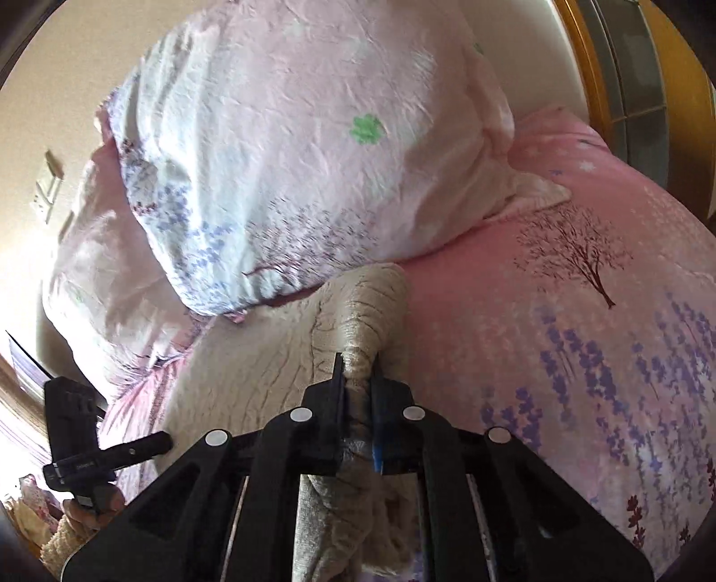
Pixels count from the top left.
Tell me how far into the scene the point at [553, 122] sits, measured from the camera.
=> around 249 mm
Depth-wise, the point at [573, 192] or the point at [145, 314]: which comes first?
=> the point at [573, 192]
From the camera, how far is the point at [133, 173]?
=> around 229 mm
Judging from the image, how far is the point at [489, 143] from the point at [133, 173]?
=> around 401 mm
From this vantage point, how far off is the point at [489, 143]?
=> around 222 mm
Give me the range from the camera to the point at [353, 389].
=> around 101 mm
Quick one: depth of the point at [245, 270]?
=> around 258 mm
